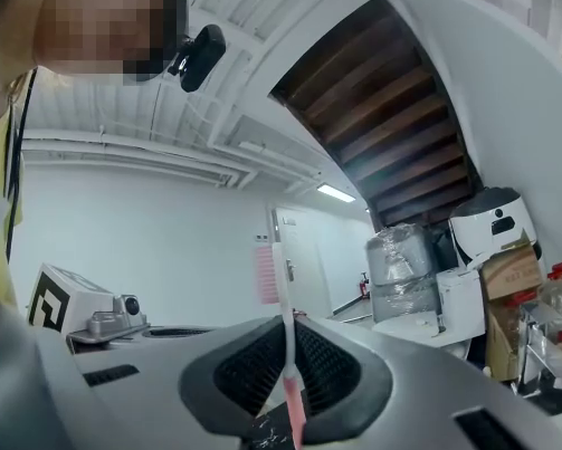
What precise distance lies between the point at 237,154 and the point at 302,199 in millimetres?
1803

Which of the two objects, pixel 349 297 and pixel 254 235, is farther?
pixel 349 297

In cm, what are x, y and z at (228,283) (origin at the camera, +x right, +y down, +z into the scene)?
(-66.4, 72.0, 199.8)

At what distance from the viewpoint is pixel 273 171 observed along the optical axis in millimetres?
2591

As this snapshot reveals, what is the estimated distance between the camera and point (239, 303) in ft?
6.52

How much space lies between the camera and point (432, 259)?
0.99 meters

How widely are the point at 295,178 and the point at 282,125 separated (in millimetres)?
1166

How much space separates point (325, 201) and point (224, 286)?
9.772 feet

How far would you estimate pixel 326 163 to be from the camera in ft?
9.13

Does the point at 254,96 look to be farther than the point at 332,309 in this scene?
No

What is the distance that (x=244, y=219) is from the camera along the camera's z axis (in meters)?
2.46

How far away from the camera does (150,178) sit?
1.81 meters

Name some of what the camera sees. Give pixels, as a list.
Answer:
- toothbrush (289,375)

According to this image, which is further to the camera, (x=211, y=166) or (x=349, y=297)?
(x=349, y=297)

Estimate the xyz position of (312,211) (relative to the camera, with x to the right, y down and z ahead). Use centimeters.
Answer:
(65.2, -28.6, 349.4)

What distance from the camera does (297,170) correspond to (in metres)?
2.57

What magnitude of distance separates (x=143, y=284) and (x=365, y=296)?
4508 mm

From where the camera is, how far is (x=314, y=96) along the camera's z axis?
55.78 inches
